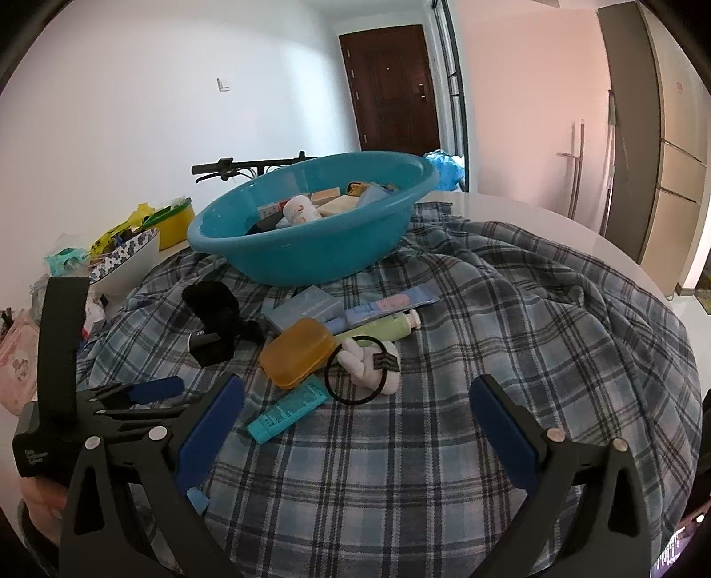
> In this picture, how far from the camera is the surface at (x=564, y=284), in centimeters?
22.6 centimeters
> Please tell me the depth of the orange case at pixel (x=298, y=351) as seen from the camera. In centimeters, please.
20.4 centimeters
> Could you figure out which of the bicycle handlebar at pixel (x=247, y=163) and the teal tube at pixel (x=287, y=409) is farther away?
the bicycle handlebar
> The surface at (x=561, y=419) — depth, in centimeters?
13.8 centimeters
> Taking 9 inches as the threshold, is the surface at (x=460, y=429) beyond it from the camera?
nope
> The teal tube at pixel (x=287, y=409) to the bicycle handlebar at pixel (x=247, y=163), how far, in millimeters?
832 millimeters
